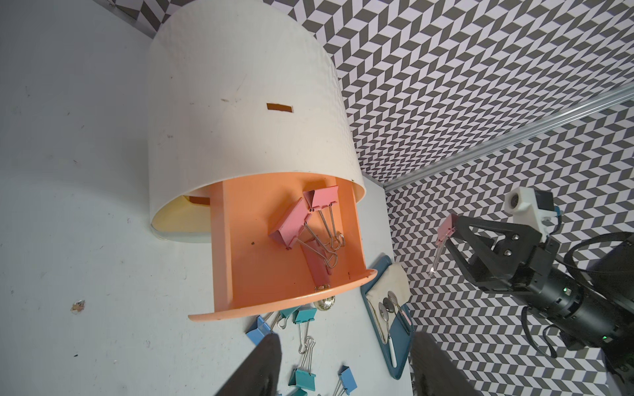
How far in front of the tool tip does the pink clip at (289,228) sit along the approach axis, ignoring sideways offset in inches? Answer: 5.5 inches
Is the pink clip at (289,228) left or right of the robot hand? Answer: left
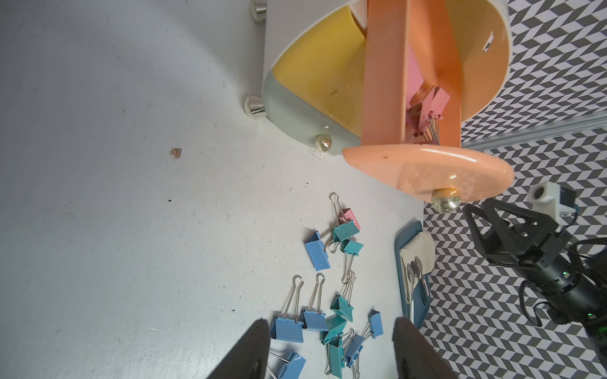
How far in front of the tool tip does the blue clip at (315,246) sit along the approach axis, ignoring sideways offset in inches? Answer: 8.0 inches
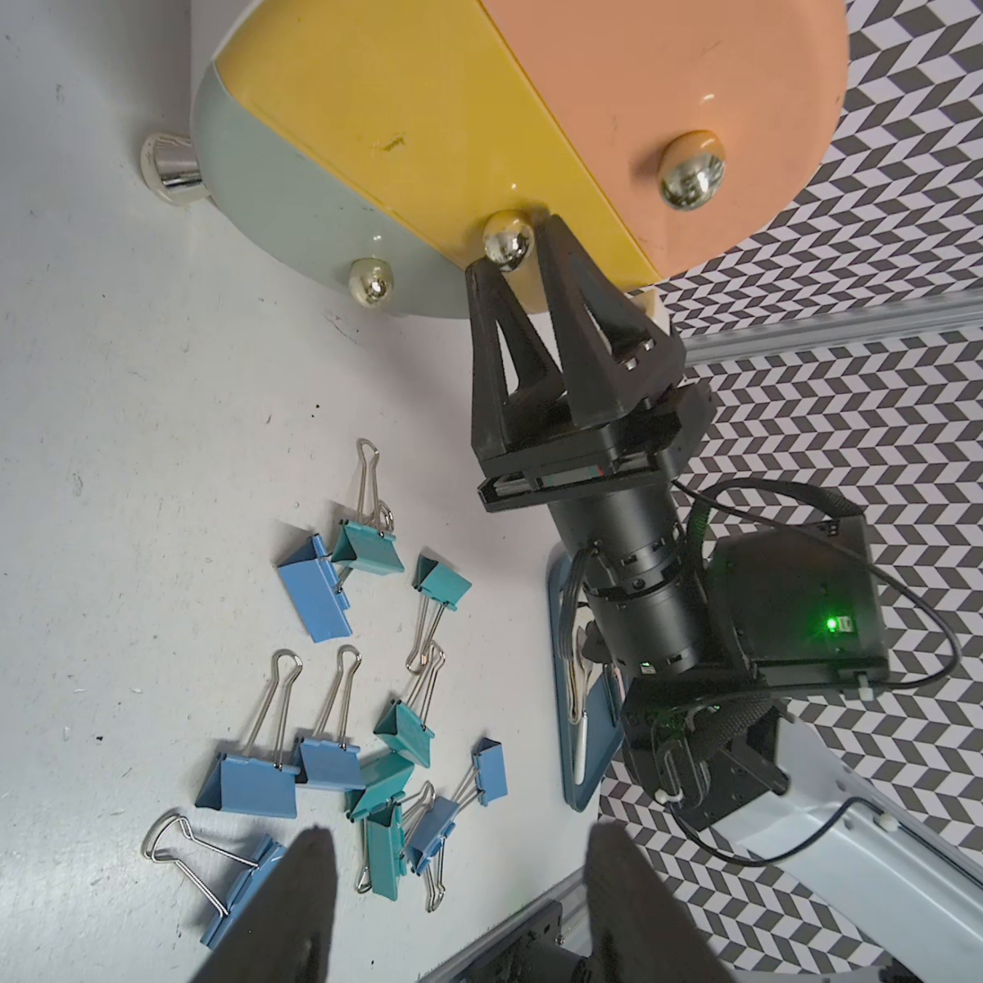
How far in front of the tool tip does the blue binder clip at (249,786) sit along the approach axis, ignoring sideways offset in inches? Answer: 5.2 inches
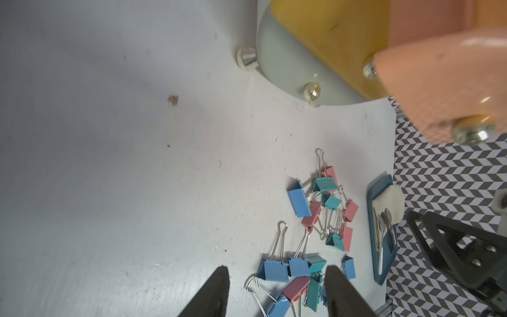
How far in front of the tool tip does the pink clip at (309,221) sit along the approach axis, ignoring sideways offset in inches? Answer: 7.2 inches
